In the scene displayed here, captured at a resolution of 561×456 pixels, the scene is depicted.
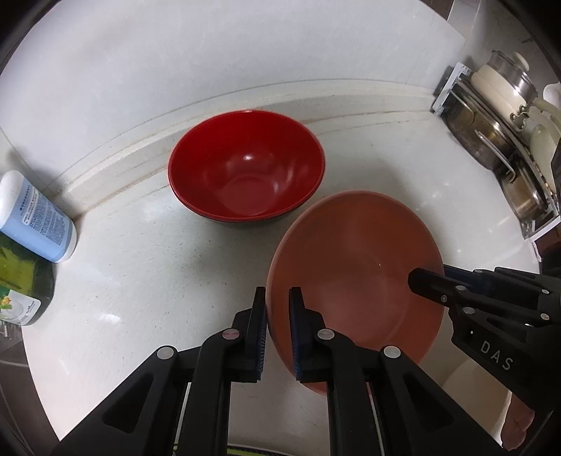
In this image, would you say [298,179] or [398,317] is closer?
[398,317]

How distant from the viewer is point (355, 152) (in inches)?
9.83

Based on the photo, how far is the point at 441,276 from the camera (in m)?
0.10

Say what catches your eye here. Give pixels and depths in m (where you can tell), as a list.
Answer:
- blue-labelled pump bottle [35, 218]
- terracotta bowl [354, 277]: 0.150 m
- green detergent bottle [21, 281]

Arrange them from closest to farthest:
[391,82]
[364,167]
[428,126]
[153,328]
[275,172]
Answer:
[153,328] → [275,172] → [364,167] → [391,82] → [428,126]

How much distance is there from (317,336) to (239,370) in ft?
0.10

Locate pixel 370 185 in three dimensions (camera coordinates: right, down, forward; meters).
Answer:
(0.107, -0.061, 0.228)

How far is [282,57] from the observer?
17.7 cm

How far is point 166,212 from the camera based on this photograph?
19.9cm

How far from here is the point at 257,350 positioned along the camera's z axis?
7.2cm

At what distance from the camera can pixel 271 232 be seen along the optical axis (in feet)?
0.65

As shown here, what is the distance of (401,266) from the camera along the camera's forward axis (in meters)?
0.14

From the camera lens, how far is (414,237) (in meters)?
0.13

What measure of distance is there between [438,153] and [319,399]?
0.40 meters

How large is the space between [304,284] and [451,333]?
0.600 ft

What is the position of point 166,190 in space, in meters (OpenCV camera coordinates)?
(-0.123, -0.053, 0.211)

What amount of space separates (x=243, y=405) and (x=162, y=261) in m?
0.14

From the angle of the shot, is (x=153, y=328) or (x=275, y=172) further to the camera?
(x=275, y=172)
